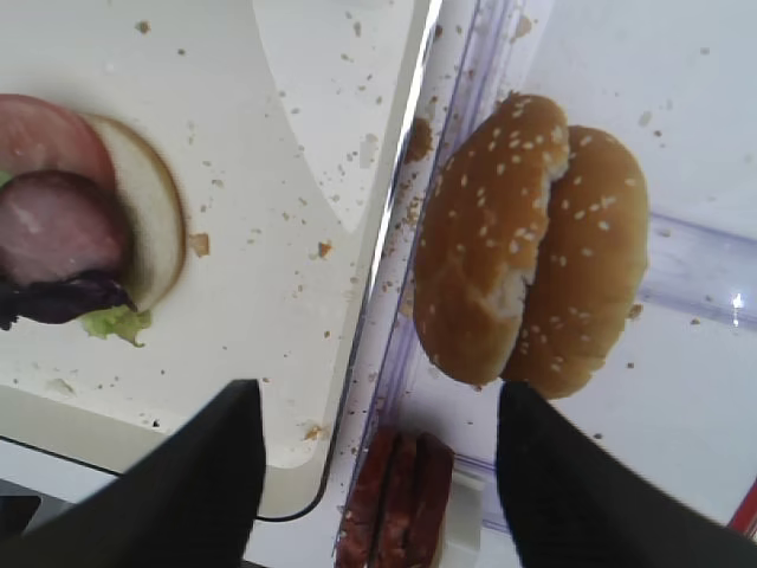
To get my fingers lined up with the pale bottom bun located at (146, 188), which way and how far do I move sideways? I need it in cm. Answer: 9.5 centimetres left.
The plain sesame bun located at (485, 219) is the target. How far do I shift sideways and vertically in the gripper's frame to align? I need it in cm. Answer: 2.7 centimetres right / 3.2 centimetres up.
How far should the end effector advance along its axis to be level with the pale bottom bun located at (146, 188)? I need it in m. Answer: 0.133 metres.
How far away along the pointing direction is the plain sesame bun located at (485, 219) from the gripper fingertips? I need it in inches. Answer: 1.6 inches.
